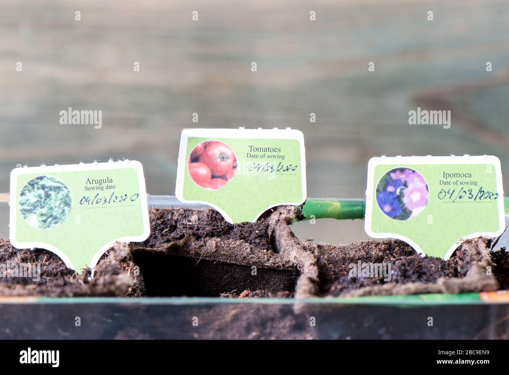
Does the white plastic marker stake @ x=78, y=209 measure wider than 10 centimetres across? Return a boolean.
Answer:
False
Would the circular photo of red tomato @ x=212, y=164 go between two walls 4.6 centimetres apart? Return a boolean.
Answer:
True
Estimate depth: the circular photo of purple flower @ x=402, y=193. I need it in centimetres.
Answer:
27.7 centimetres.
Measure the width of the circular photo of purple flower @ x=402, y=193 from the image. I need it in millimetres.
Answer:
19 millimetres.
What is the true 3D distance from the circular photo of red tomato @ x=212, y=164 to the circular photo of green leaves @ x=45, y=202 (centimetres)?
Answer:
6.4 centimetres.
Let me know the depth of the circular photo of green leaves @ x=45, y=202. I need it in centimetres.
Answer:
26.7 centimetres.
